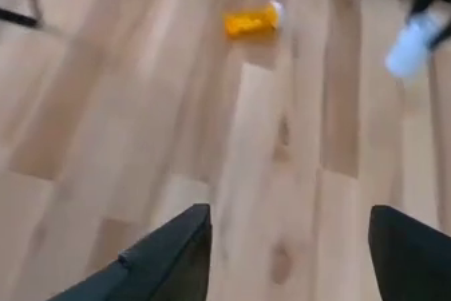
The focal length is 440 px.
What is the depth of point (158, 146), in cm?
38.9
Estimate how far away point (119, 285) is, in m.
0.065
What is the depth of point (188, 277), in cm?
8.0
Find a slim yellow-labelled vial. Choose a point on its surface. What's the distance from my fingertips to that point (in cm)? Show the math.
Where the fingertips would meet: pixel (300, 226), depth: about 11.0 cm
Slim yellow-labelled vial: pixel (246, 22), depth: about 46.8 cm
Ahead = object depth - fingertip depth = 46.8 - 11.0 = 35.8 cm
Right of the fingertips: about -2.4 cm
Down from the fingertips: about -15.8 cm
Total distance = sqrt(ahead^2 + right^2 + down^2) = sqrt(35.8^2 + (-2.4)^2 + (-15.8)^2) = 39.2 cm
